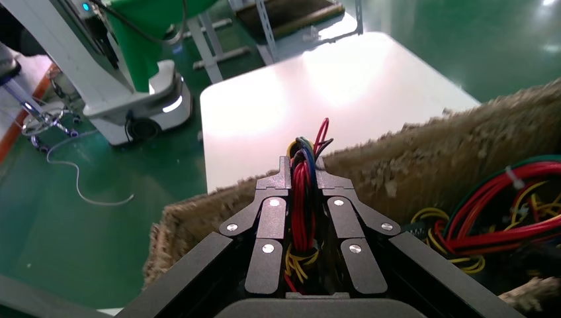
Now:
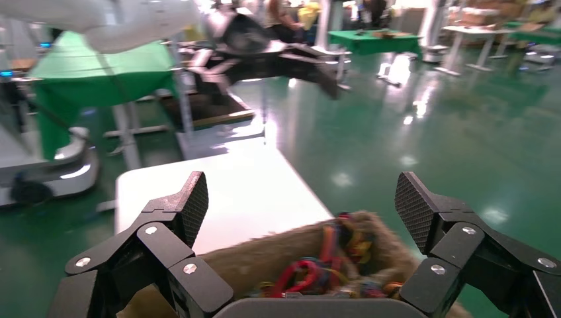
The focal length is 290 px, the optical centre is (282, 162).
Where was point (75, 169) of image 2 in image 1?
[172, 101]
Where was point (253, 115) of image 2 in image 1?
[341, 10]
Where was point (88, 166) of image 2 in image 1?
[182, 97]
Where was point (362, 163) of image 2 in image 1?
[498, 49]
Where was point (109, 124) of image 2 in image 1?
[195, 57]
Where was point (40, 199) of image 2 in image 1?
[151, 134]
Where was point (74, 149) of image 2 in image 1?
[167, 82]
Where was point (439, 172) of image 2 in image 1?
out of view
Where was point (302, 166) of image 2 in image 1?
hidden
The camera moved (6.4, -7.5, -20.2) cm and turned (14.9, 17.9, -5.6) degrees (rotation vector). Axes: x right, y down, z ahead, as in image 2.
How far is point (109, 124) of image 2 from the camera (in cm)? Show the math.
In image 1: (195, 57)
Lens distortion: small
Corrected for the turn = (195, 57) rotated by (-14.9, -17.9, 5.6) degrees = (101, 115)
Shift in y = 115 - 124 = -9 px, too small to triangulate
Depth by eye ≈ 288.7 cm
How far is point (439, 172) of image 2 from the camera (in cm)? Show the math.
In image 1: out of view, so can't triangulate
Depth by eye ≈ 213.3 cm
